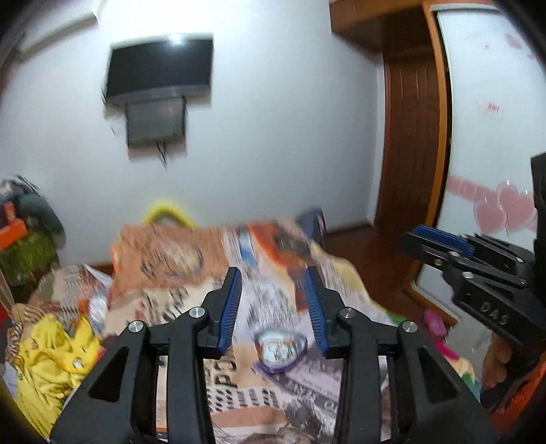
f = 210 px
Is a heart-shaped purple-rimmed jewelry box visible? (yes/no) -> Yes
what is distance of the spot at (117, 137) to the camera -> 1.01 metres
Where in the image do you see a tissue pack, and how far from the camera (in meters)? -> I can't answer that: there isn't a tissue pack in the photo.
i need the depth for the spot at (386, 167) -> 1.91 metres
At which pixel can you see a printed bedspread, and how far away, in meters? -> (177, 269), 0.58 metres
